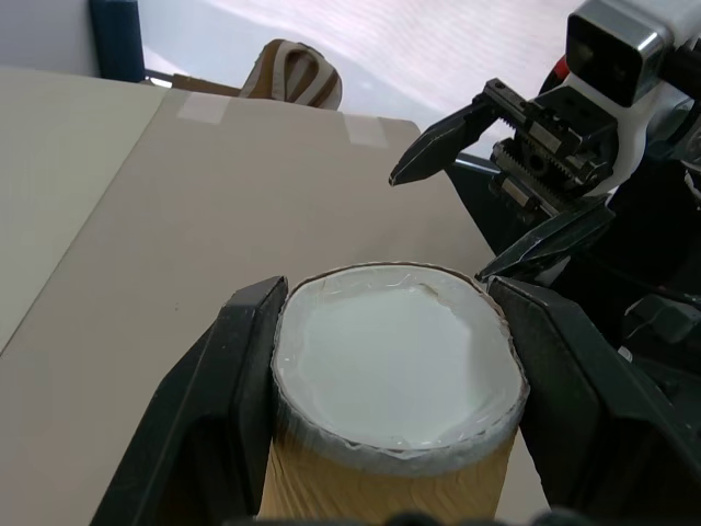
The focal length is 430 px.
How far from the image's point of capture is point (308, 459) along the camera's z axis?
0.072 m

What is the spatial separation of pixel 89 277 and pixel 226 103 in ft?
1.306

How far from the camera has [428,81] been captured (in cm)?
101.8

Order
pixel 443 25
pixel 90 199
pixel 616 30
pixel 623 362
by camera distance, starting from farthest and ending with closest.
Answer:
pixel 443 25 > pixel 90 199 > pixel 616 30 > pixel 623 362

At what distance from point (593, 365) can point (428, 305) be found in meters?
0.038

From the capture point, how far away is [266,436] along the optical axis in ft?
0.246

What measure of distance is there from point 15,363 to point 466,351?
11.22 inches

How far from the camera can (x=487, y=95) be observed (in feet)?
0.784

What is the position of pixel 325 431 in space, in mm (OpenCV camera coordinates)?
(-4, 26, 69)

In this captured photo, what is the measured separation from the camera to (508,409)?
0.240 ft

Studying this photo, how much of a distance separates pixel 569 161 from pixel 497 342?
164mm

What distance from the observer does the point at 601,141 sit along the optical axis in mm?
209

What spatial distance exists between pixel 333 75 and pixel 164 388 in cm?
102.2

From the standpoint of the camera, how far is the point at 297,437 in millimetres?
73

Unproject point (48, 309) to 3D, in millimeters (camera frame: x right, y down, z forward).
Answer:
(-206, 30, 292)

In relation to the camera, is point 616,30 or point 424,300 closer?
point 424,300

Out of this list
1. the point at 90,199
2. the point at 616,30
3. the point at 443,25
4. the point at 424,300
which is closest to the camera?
the point at 424,300

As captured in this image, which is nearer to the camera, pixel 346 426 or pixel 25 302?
pixel 346 426

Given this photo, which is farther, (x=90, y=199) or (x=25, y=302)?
(x=90, y=199)

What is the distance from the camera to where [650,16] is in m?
0.179

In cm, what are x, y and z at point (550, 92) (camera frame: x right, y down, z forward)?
(10.6, -9.2, 22.7)

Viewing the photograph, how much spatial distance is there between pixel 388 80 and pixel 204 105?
0.564 metres

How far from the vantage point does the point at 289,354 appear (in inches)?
3.25
